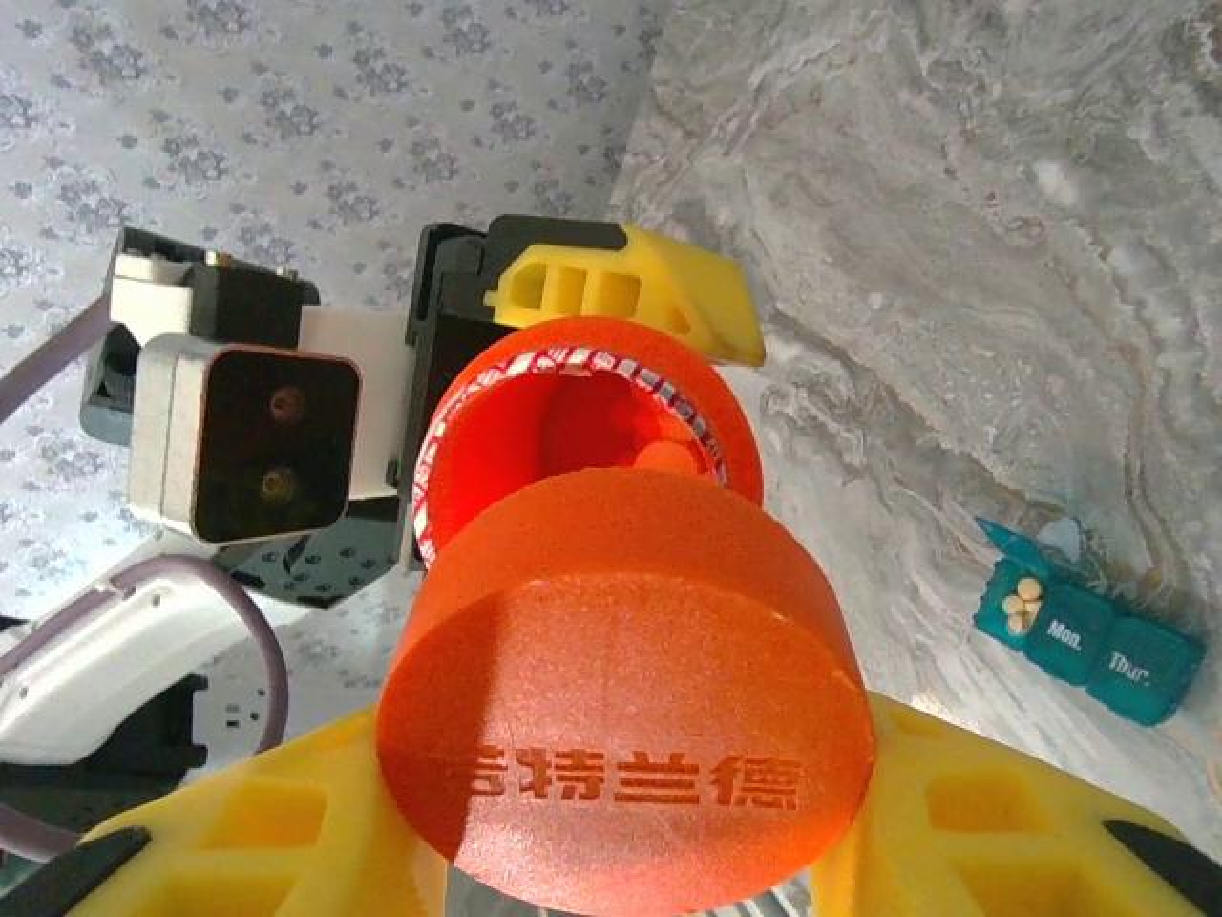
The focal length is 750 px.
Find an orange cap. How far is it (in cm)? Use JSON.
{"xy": [625, 726], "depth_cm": 7.5}
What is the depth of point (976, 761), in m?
0.07
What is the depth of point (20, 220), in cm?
58.4
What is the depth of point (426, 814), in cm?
8.0
